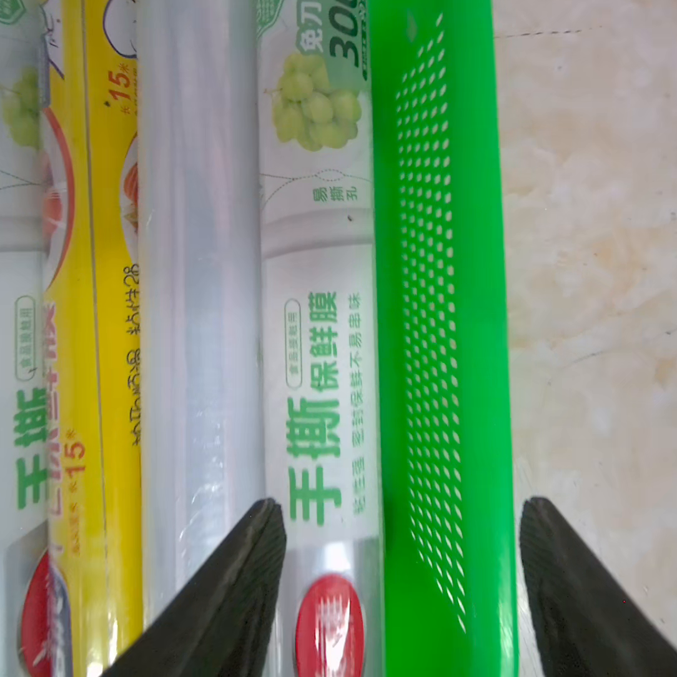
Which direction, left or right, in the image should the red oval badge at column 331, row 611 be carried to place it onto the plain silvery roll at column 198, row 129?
left
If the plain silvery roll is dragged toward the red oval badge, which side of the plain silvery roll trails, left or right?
left
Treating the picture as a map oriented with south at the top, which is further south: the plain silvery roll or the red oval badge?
the plain silvery roll
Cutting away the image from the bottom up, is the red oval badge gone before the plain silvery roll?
yes
